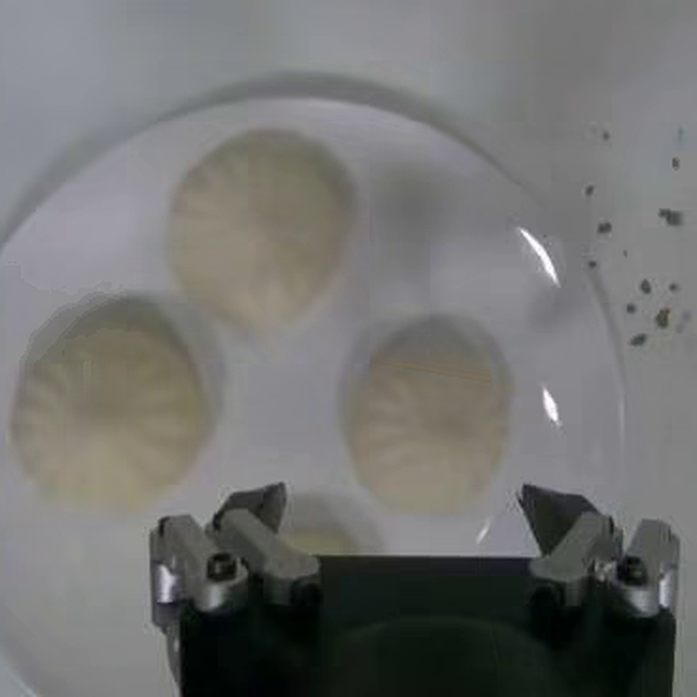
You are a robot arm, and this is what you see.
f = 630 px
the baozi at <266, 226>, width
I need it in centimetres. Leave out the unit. 8.2
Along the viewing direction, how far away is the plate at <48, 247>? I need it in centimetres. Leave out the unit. 27.2
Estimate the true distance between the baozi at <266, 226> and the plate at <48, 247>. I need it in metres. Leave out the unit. 0.095
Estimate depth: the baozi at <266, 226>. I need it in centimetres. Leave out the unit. 29.9
